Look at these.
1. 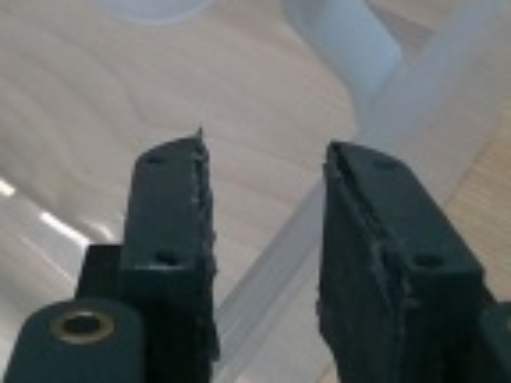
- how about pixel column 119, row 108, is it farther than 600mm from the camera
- no
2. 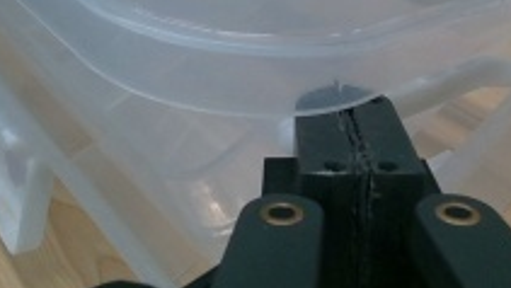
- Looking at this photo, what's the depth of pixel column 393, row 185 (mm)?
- 78mm
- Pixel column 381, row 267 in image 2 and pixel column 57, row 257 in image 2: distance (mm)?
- 239mm
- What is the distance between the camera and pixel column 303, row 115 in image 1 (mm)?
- 244mm
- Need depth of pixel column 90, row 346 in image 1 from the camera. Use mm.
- 68mm
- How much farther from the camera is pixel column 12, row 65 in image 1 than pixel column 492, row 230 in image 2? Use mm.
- 197mm
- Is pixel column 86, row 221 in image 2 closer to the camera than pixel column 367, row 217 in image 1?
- no
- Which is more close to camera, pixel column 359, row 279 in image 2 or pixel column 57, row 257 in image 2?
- pixel column 359, row 279 in image 2
